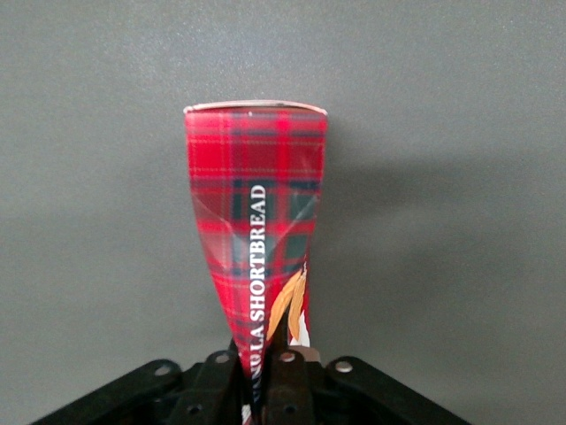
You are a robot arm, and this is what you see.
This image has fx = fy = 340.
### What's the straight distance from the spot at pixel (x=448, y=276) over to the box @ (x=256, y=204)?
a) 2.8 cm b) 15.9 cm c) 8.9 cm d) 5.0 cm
b

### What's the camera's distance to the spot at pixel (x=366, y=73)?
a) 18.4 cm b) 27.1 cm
a

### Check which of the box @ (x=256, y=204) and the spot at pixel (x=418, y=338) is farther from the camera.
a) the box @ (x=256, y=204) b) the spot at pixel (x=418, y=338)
b

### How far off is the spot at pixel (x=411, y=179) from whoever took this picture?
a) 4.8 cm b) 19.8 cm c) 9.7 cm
b

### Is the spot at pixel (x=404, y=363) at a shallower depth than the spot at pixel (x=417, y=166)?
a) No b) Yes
a

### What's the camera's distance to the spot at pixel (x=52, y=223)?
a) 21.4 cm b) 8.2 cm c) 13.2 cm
a

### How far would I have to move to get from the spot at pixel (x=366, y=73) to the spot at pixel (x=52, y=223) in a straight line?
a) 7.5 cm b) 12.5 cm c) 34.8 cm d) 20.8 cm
d

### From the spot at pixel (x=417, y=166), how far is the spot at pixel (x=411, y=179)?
0.8 cm

